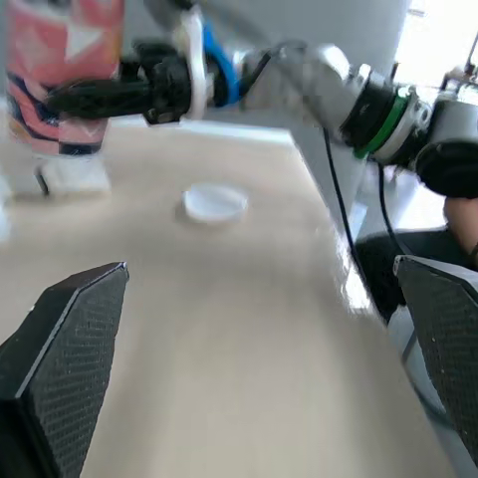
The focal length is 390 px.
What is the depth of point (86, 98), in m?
0.301
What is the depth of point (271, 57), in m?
0.351
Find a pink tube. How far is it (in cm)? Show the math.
Position in the image: (63, 40)
Edges: (8, 77), (107, 78)
Size in the image = √((107 − 8)² + (78 − 77)²) = 99 px
Physical size ≈ 7.4 cm
Distance from the camera = focal length × physical size / size in the image = 390 × 7.4 / 99 = 29.2 cm
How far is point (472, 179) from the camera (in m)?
0.314
